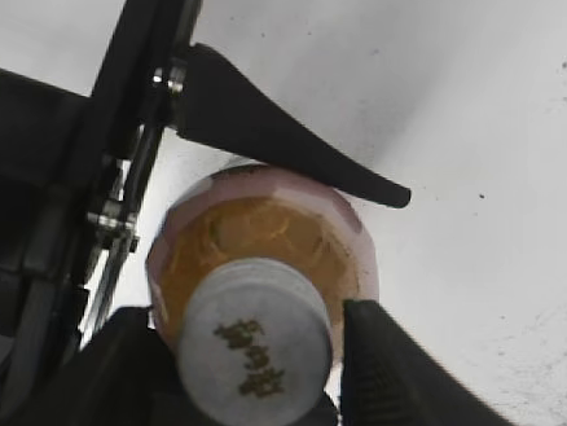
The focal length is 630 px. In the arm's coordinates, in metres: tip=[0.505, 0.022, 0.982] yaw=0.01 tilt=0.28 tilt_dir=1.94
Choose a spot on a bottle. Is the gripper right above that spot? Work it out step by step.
Bottle: at (237, 249)
Going straight down, the gripper lands at: (246, 351)
Error right in the picture ~ -0.005 m
Error up in the picture ~ 0.014 m
Picture right, in the arm's axes = (cos(yaw), sin(yaw)) = (cos(0.01), sin(0.01)) = (1.000, 0.010)
Picture up, in the arm's axes = (-sin(yaw), cos(yaw)) = (-0.010, 1.000)
Move = error right * picture right + error up * picture up = -0.005 * (1.000, 0.010) + 0.014 * (-0.010, 1.000) = (-0.005, 0.014) m
New position = tip + move = (0.505, 0.022) + (-0.005, 0.014) = (0.500, 0.036) m
Length of the move = sqrt((-0.005)**2 + 0.014**2) = 0.015 m
Lined up (within 0.02 m)? 0.015 < 0.02, so yes
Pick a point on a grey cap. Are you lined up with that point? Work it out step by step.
Grey cap: at (254, 342)
Going straight down, the gripper lands at: (246, 351)
Error right in the picture ~ 0.002 m
Error up in the picture ~ 0.006 m
Picture right, in the arm's axes = (cos(yaw), sin(yaw)) = (cos(0.01), sin(0.01)) = (1.000, 0.010)
Picture up, in the arm's axes = (-sin(yaw), cos(yaw)) = (-0.010, 1.000)
Move = error right * picture right + error up * picture up = 0.002 * (1.000, 0.010) + 0.006 * (-0.010, 1.000) = (0.002, 0.006) m
New position = tip + move = (0.505, 0.022) + (0.002, 0.006) = (0.507, 0.028) m
Length of the move = sqrt(0.002**2 + 0.006**2) = 0.006 m
Lined up (within 0.02 m)? 0.006 < 0.02, so yes
